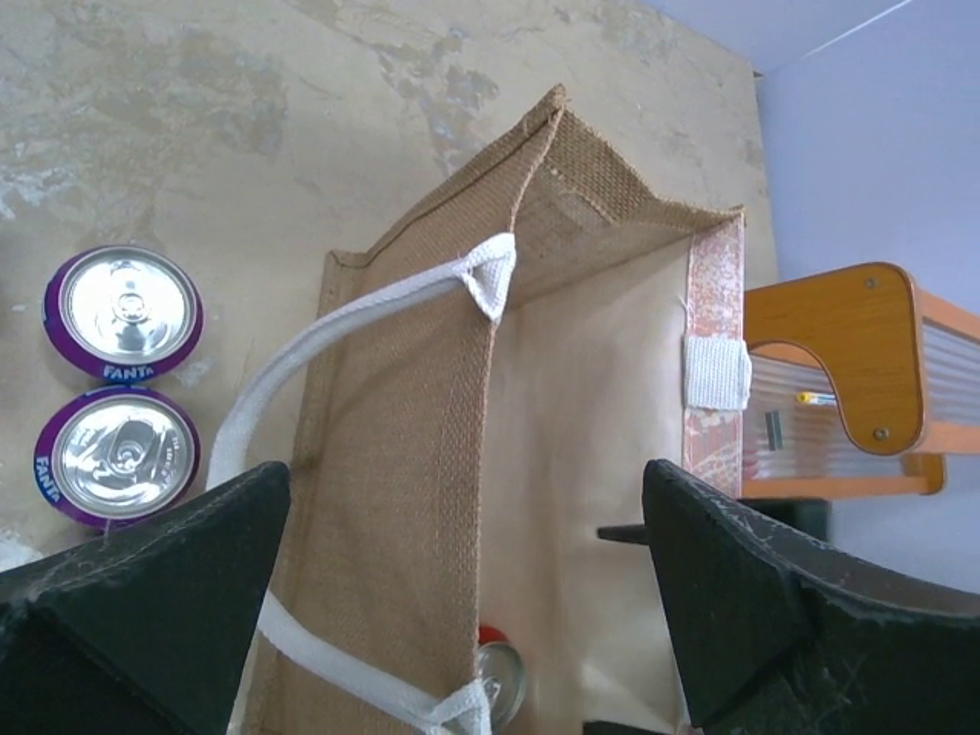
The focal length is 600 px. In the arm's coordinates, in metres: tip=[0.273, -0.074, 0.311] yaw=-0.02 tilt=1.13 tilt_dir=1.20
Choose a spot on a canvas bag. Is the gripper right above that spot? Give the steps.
Canvas bag: pixel (423, 429)
Where the gripper would land: (208, 480)
Gap right in the picture ~ 0.045 m
Gap up in the picture ~ 0.021 m
Picture right, in the arm's axes = (cos(yaw), sin(yaw)) = (cos(-0.02), sin(-0.02)) = (1.000, -0.020)
Picture up, in the arm's axes = (-sin(yaw), cos(yaw)) = (0.020, 1.000)
Move = gap right * picture right + gap up * picture up = 0.045 * (1.000, -0.020) + 0.021 * (0.020, 1.000) = (0.045, 0.020) m
Target = tip + move = (0.273, -0.074) + (0.045, 0.020) = (0.318, -0.054) m
Length of the move = sqrt(0.045**2 + 0.020**2) = 0.049 m
Lined up (within 0.02 m)? 0.049 >= 0.02, so no
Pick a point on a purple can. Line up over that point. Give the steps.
Purple can: pixel (124, 314)
Where the gripper would land: (208, 480)
Gap right in the picture ~ -0.064 m
Gap up in the picture ~ 0.072 m
Picture right, in the arm's axes = (cos(yaw), sin(yaw)) = (cos(-0.02), sin(-0.02)) = (1.000, -0.020)
Picture up, in the arm's axes = (-sin(yaw), cos(yaw)) = (0.020, 1.000)
Move = gap right * picture right + gap up * picture up = -0.064 * (1.000, -0.020) + 0.072 * (0.020, 1.000) = (-0.063, 0.073) m
Target = tip + move = (0.273, -0.074) + (-0.063, 0.073) = (0.210, -0.001) m
Length of the move = sqrt((-0.063)**2 + 0.073**2) = 0.096 m
Lined up before moving (within 0.02 m)? 0.096 >= 0.02, so no
